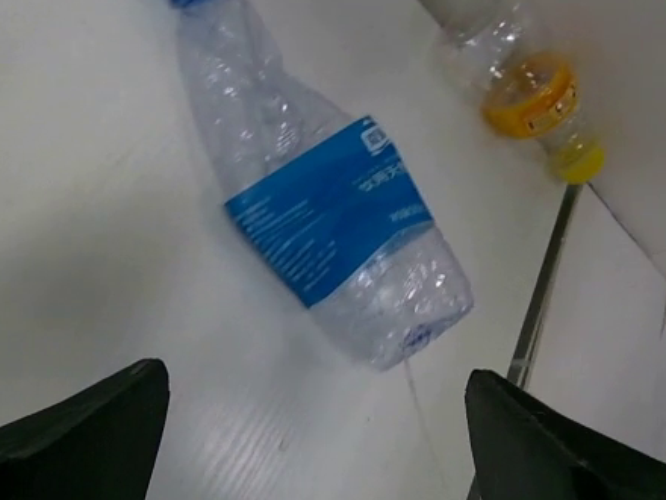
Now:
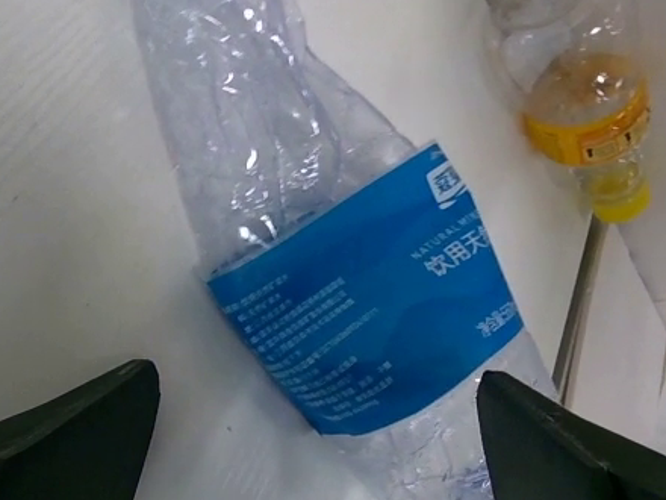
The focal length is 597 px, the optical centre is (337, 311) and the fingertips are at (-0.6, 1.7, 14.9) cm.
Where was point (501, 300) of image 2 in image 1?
[410, 202]
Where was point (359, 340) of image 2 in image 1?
[316, 230]
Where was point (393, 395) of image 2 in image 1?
[337, 261]
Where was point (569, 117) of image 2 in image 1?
[510, 101]
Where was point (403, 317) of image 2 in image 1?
[343, 215]
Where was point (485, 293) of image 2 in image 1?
[397, 198]
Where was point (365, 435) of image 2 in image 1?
[328, 296]
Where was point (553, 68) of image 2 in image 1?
[498, 69]
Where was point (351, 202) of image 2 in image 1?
[310, 153]
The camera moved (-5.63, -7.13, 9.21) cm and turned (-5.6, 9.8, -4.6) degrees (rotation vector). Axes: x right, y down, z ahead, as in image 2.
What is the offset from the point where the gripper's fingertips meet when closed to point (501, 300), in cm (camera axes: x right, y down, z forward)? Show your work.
Same point in image 1: (410, 202)
Lens distortion: small
Corrected for the turn = (410, 202) rotated by (5.6, -9.8, 4.6) degrees = (319, 144)
Disparity in x = 319 - 501 = -182 px
Pixels from centre = 319 - 337 = -18 px
Depth = (focal length * move right - pixels from centre * move ahead) / disparity = (597 * (-5.63) - (-18) * 9.21) / (-182) = (-3361.11 - (-165.78)) / (-182) = -3195.33 / (-182) = 17.6 cm
Right of the camera = (x - centre x) * depth / focal length = (501 - 337) * 17.6 / 597 = 4.8 cm
Down from the camera = (y - centre y) * depth / focal length = (300 - 311) * 17.6 / 597 = -0.3 cm
Offset = (right, down, depth) - fingertips = (4.8, -0.3, 17.6) - (-0.6, 1.7, 14.9) = (5.4, -2.0, 2.7) cm
If I closed now, would that point be between the fingertips? no
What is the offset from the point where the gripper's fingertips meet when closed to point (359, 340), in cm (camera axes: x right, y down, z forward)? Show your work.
Same point in image 1: (316, 230)
Lens distortion: small
Corrected for the turn = (316, 230) rotated by (5.6, -9.8, 4.6) degrees = (220, 162)
Disparity in y = 162 - 340 = -178 px
Pixels from centre = 162 - 311 = -149 px
Depth = (focal length * move down - pixels from centre * move ahead) / disparity = (597 * (-7.13) - (-149) * 9.21) / (-178) = (-4256.61 - (-1372.29)) / (-178) = -2884.32 / (-178) = 16.2 cm
Right of the camera = (x - centre x) * depth / focal length = (359 - 337) * 16.2 / 597 = 0.6 cm
Down from the camera = (y - centre y) * depth / focal length = (340 - 311) * 16.2 / 597 = 0.8 cm
Offset = (right, down, depth) - fingertips = (0.6, 0.8, 16.2) - (-0.6, 1.7, 14.9) = (1.2, -0.9, 1.3) cm
If I closed now, would that point be between the fingertips? maybe
